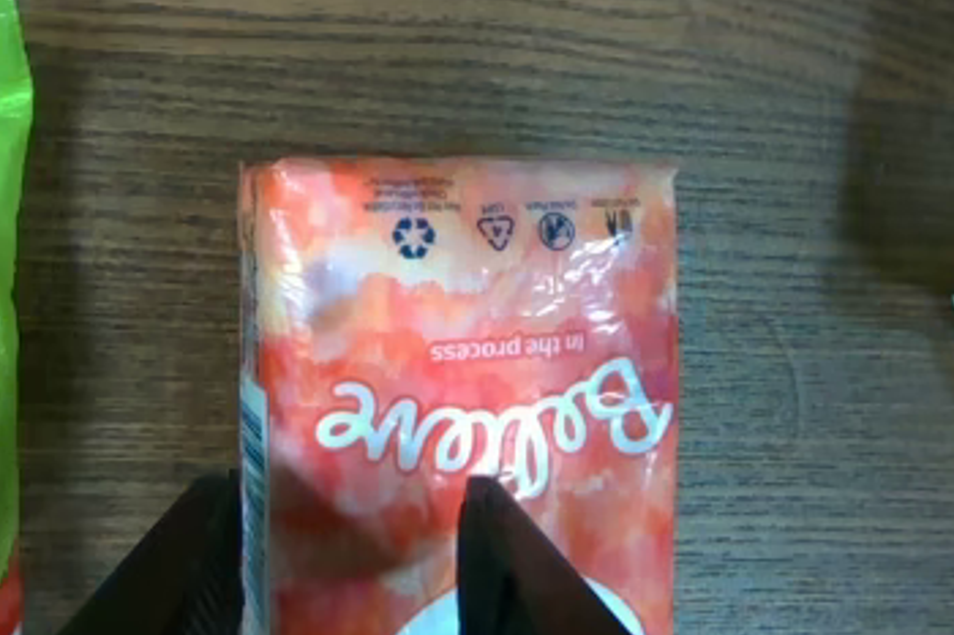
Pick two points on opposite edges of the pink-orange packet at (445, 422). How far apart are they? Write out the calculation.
Actual span ≈ 5.2 cm
Edges: (243, 422), (674, 422)
Span in pixels = 674 − 243 = 431 px
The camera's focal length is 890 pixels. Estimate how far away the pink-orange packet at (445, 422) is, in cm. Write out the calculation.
Distance from the camera = focal length × actual span / span in pixels = 890 × 5.2 / 431 = 10.7 cm
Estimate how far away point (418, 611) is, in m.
0.100
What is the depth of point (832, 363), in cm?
14.9
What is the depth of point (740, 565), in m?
0.146
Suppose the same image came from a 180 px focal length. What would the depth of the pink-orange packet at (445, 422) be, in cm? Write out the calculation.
Distance from the camera = focal length × actual span / span in pixels = 180 × 5.2 / 431 = 2.2 cm
